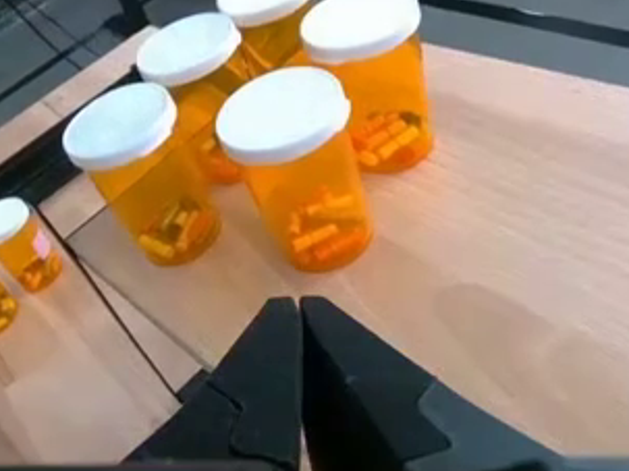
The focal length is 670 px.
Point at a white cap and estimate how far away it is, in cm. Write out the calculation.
Pixel: (364, 19)
Opposite edges: (304, 39), (417, 6)
Span in the image = √((417 - 304)² + (39 - 6)²) = 118 px
Physical span ≈ 4.4 cm
Depth = focal length × physical span / span in the image = 670 × 4.4 / 118 = 25.0 cm
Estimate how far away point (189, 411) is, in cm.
6.7
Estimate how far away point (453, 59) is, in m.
0.314
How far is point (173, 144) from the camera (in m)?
0.255
